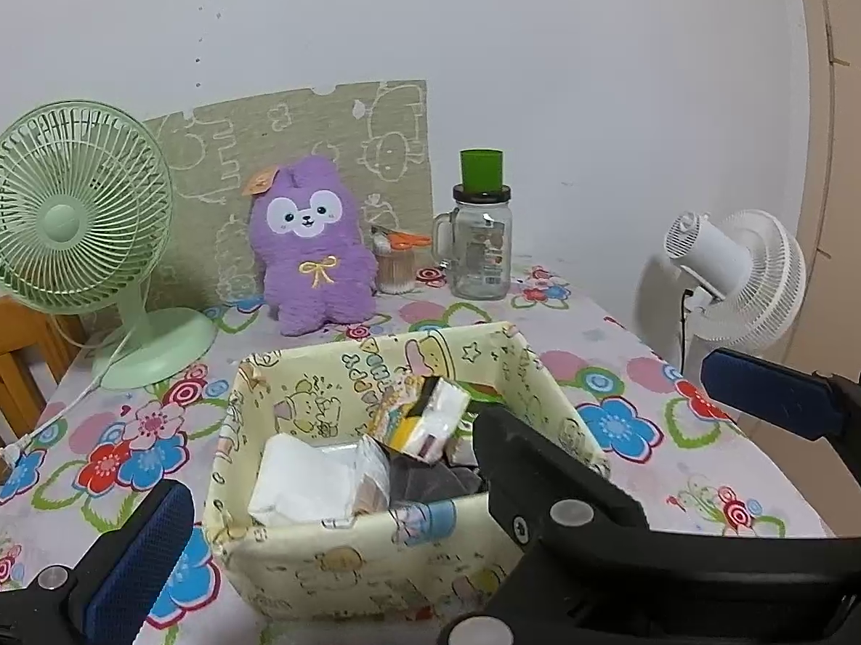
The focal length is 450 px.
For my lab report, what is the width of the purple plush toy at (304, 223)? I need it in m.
About 0.120 m
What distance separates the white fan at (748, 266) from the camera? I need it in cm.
About 55.0 cm
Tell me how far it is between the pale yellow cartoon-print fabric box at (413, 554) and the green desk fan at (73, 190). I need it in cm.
About 38.5 cm
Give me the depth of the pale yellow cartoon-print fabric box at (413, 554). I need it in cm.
About 18.9 cm
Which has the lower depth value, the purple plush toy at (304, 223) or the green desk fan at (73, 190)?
The green desk fan
